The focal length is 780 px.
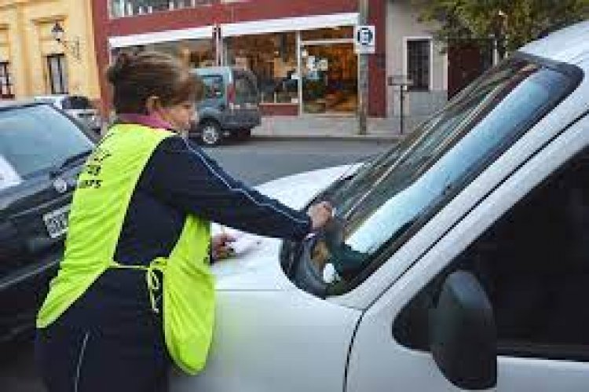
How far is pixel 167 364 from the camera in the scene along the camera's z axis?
2.14m

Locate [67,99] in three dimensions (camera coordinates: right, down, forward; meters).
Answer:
(-6.86, -2.93, 23.62)

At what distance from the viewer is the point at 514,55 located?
2.64m

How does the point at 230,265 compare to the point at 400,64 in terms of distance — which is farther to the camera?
the point at 400,64

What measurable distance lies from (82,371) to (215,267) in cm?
51

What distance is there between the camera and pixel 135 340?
2.11 m

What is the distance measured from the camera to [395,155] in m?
2.82

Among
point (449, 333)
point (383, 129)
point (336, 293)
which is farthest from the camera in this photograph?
point (383, 129)

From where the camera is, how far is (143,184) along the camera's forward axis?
6.97ft

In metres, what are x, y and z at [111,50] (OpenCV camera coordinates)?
(-7.58, -6.01, 32.25)

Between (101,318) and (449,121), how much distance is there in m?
1.24

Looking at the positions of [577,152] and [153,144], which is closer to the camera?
[577,152]

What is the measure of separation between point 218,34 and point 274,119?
339 centimetres

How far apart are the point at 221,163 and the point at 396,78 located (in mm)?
8907

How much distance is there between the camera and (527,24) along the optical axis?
49.7ft

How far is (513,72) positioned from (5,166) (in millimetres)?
3521

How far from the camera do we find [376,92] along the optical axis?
2361cm

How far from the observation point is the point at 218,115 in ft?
64.6

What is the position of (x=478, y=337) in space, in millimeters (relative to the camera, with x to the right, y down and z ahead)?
(370, 284, 1566)

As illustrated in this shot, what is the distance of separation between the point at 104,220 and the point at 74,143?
11.4ft

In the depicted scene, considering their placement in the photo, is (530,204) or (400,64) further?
(400,64)

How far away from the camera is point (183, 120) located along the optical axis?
90.9 inches

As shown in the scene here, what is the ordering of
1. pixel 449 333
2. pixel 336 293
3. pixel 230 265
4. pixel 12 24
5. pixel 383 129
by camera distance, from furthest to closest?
pixel 12 24
pixel 383 129
pixel 230 265
pixel 336 293
pixel 449 333
